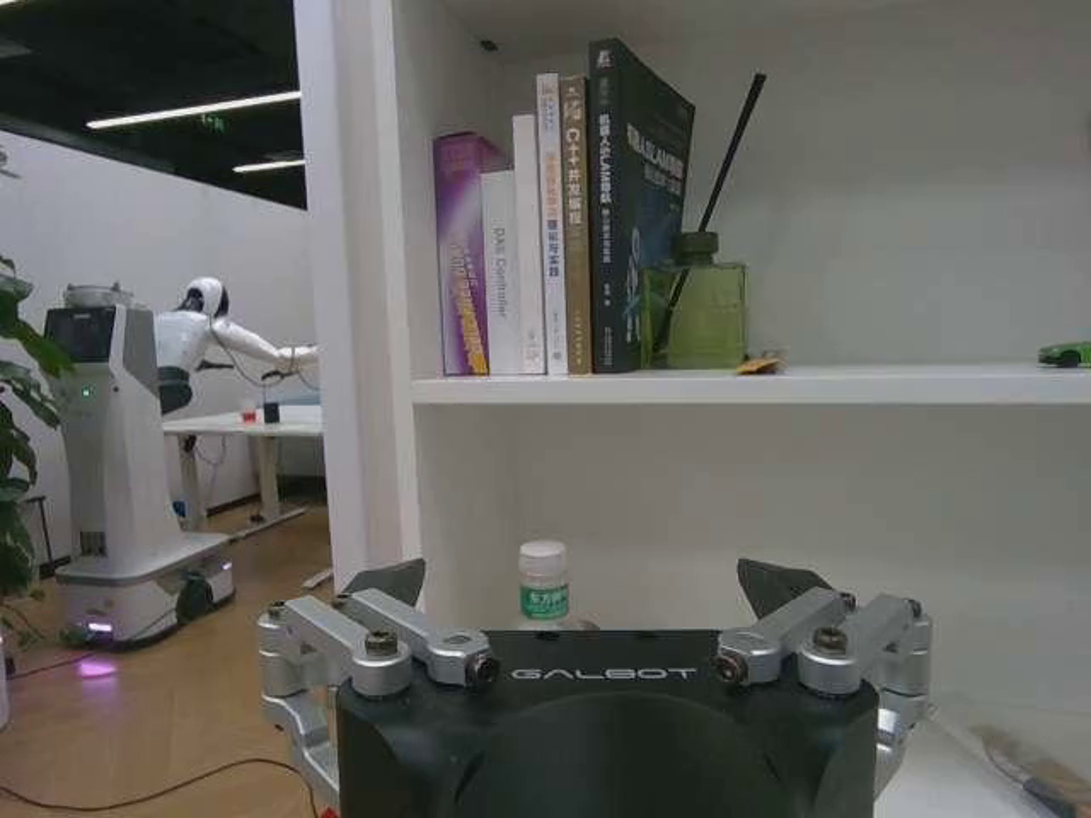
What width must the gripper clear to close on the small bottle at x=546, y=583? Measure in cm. 4
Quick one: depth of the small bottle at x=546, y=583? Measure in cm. 55
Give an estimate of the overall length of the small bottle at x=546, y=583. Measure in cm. 7
